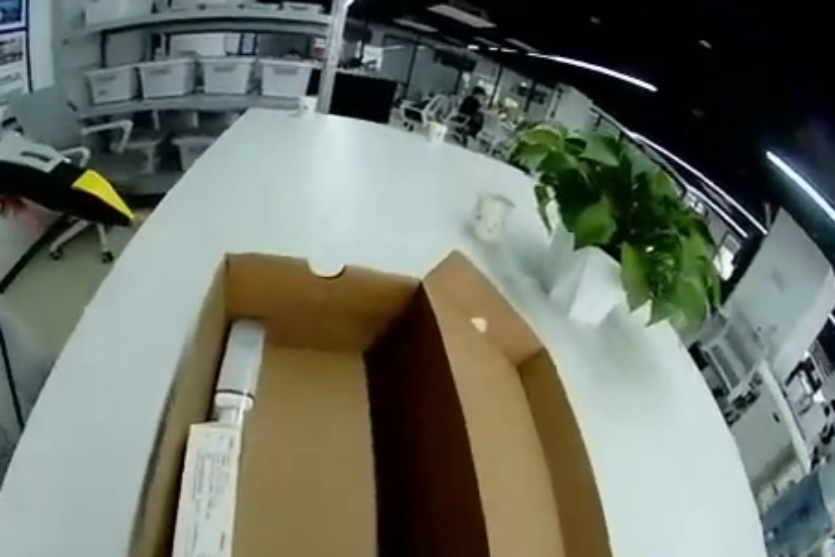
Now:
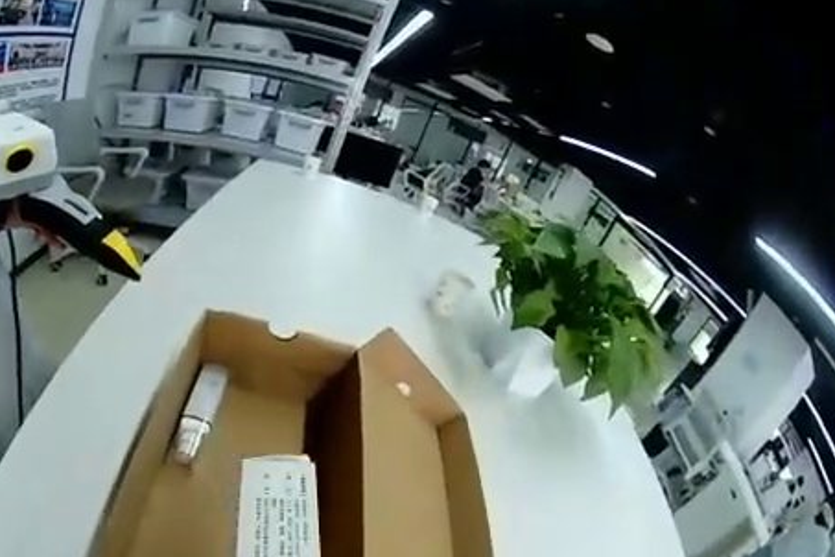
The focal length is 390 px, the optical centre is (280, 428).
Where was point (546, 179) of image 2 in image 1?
[544, 101]
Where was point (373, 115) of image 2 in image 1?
[356, 56]
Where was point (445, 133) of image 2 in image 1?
[433, 66]
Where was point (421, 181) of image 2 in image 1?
[418, 114]
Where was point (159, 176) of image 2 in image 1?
[148, 145]
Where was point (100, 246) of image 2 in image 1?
[73, 192]
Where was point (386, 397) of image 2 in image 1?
[464, 334]
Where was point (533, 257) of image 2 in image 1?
[579, 168]
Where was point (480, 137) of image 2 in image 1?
[469, 66]
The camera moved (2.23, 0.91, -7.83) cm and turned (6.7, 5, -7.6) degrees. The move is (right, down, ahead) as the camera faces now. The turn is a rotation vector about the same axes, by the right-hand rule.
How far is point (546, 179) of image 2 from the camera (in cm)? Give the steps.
Match in image 1: (544, 101)
Lens distortion: too large to triangulate
Estimated depth ≈ 423.6 cm
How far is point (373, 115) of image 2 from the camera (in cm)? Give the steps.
Match in image 1: (356, 56)
Lens distortion: too large to triangulate
Estimated depth ≈ 431.3 cm
